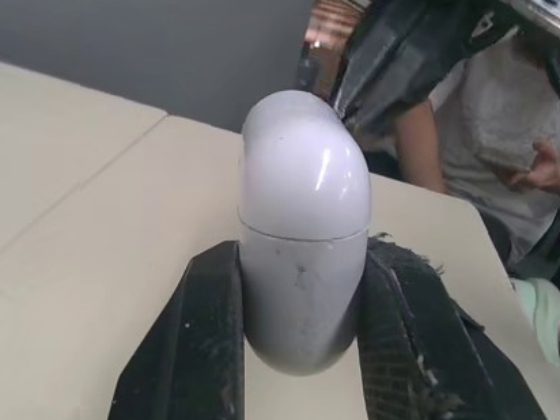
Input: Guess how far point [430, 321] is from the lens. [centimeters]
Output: about 6.9 cm
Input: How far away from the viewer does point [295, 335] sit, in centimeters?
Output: about 8.4 cm
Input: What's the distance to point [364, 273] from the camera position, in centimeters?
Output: about 8.6 cm
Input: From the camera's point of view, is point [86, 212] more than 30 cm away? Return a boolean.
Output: true
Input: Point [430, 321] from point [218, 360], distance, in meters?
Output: about 0.027 m
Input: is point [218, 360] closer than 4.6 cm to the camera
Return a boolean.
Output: false
